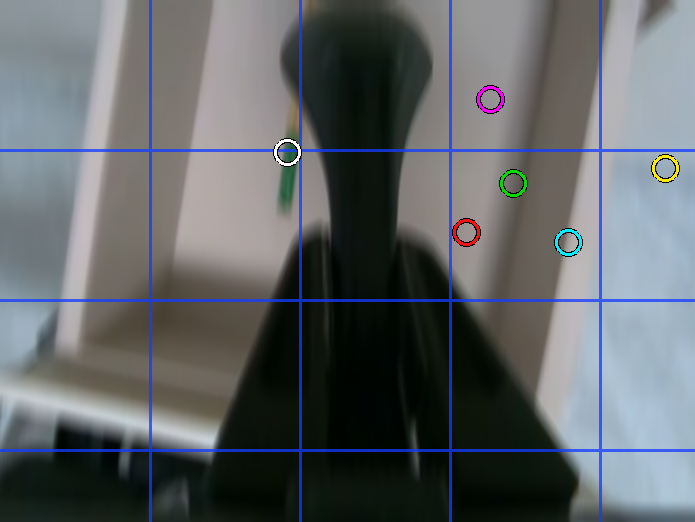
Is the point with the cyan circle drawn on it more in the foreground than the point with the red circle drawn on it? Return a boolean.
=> true
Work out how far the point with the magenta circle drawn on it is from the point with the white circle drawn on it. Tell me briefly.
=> I get 206 millimetres.
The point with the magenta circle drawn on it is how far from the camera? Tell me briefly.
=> It's 469 millimetres away.
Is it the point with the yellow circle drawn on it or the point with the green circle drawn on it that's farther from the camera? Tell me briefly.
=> My answer is the point with the yellow circle drawn on it.
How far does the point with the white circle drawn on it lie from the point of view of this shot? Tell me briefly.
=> Depth: 465 millimetres.
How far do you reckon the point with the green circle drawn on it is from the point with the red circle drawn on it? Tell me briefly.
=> Straight line: 65 millimetres.
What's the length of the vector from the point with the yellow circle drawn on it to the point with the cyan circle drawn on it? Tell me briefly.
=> Just about 620 millimetres.
